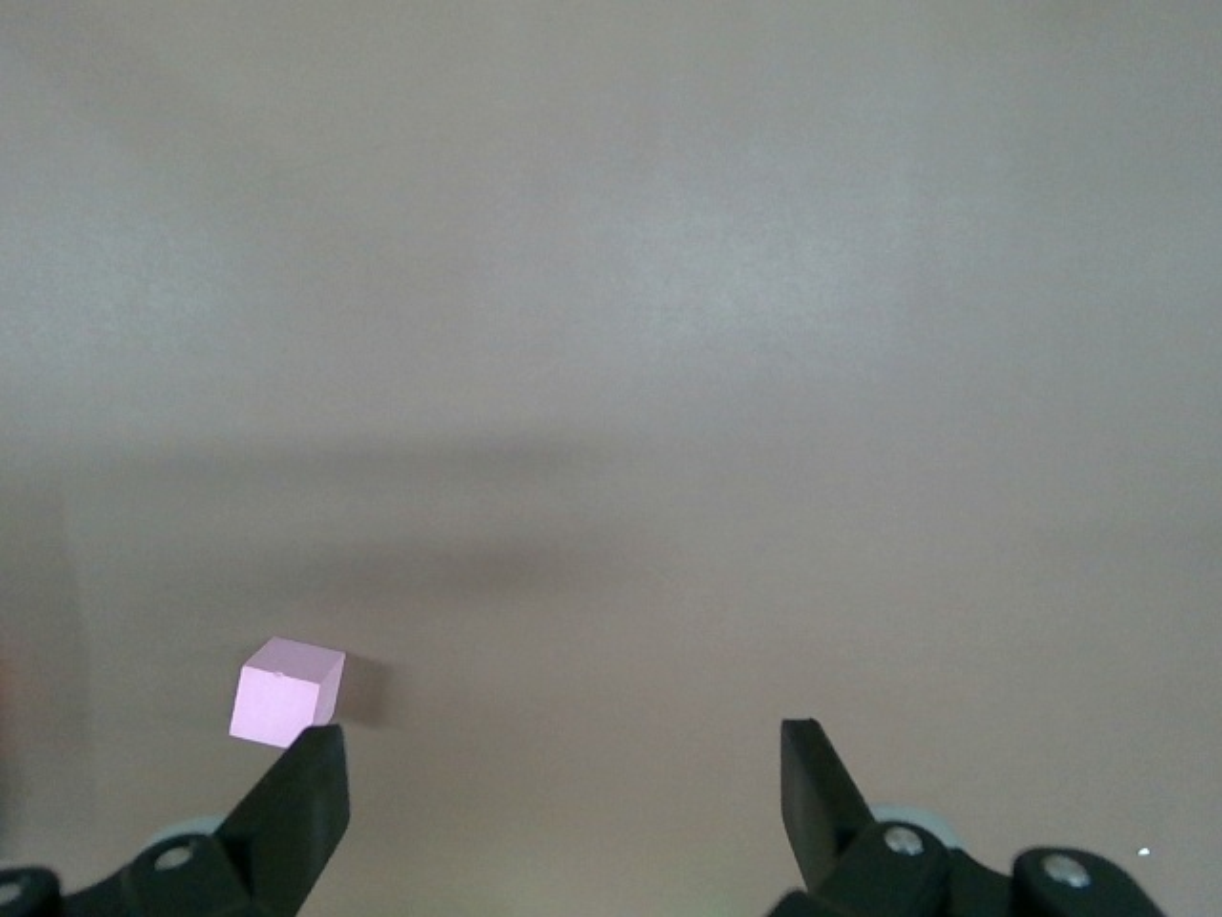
The pink block measures 2.9 inches across.
From where the picture was taken, the pink block is about 22.2 inches away.
